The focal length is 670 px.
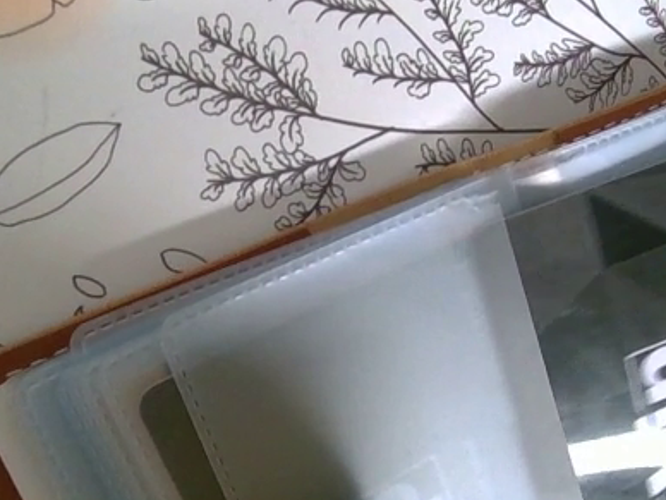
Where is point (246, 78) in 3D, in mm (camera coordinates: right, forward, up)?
(-12, 98, 24)

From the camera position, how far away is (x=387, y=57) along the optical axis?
0.106m

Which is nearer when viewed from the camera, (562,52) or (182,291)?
(182,291)

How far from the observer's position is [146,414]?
8.2 cm

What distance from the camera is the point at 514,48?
11.5cm

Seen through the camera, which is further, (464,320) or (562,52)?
(562,52)

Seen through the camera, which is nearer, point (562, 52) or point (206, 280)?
point (206, 280)

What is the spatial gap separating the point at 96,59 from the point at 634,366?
0.091 meters

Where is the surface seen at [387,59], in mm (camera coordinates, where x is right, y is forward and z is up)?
(8, 106, 29)

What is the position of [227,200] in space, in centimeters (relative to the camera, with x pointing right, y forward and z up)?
(-1.5, 9.7, 0.7)

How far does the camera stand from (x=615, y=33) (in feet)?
0.402

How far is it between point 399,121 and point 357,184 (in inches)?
0.49

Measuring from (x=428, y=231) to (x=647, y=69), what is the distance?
0.064m

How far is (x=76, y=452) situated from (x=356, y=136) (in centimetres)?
6.0

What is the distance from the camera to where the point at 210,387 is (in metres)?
0.085

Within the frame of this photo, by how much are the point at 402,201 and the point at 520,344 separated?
0.028m

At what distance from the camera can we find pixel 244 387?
0.282 feet

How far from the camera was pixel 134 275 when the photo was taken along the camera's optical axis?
9.3cm

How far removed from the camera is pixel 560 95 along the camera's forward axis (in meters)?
0.118

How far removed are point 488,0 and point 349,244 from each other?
0.052 metres

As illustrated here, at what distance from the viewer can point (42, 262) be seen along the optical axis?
0.089m
